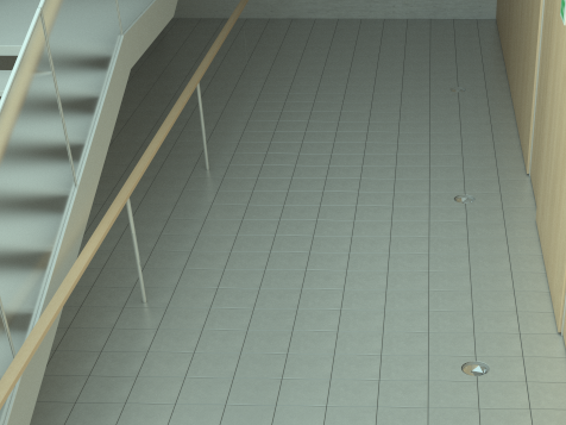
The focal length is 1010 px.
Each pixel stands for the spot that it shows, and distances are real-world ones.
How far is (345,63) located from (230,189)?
415 cm

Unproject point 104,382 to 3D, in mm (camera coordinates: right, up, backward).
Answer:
(-1187, -1107, -6773)

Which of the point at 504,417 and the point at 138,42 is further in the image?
the point at 138,42

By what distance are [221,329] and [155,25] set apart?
110 inches

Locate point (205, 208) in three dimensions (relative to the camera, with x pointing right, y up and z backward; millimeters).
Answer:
(-680, 6, -9397)

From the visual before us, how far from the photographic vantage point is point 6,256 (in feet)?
18.5

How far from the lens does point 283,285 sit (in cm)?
795

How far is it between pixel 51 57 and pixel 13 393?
2060 millimetres

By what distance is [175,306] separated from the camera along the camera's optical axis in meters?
7.72

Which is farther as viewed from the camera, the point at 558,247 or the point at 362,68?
the point at 362,68

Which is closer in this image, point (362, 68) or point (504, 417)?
point (504, 417)

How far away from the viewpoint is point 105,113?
7.46 m

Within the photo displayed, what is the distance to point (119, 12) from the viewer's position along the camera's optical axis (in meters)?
8.00

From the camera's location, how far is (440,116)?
1146 centimetres

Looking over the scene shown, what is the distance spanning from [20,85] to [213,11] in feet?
32.4

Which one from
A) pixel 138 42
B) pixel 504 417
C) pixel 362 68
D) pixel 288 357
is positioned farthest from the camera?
pixel 362 68

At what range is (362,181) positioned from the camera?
983cm

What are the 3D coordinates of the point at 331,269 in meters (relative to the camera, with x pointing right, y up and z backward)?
(0.38, -0.44, -8.16)

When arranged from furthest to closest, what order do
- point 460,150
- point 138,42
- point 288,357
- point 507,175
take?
1. point 460,150
2. point 507,175
3. point 138,42
4. point 288,357

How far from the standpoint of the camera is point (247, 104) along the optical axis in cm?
1208

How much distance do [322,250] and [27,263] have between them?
310 cm

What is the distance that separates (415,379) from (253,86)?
6.67 m

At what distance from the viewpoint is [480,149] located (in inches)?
413
